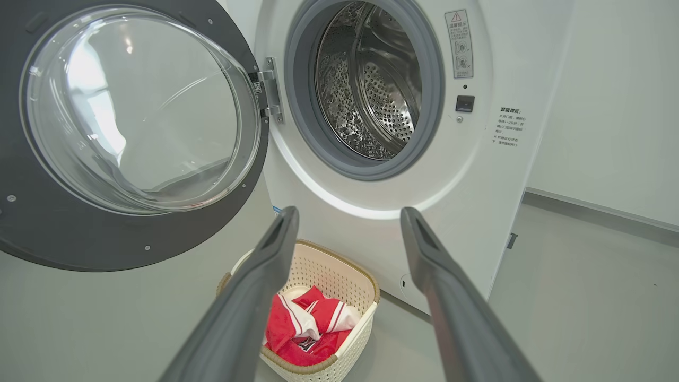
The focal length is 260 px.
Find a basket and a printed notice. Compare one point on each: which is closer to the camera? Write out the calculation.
Basket: pixel (324, 269), depth ≈ 58.4 cm
Printed notice: pixel (510, 123), depth ≈ 30.5 cm
Depths: 30.5 < 58.4
Answer: printed notice
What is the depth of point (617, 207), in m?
0.738
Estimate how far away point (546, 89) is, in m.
0.272
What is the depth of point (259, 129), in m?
0.530
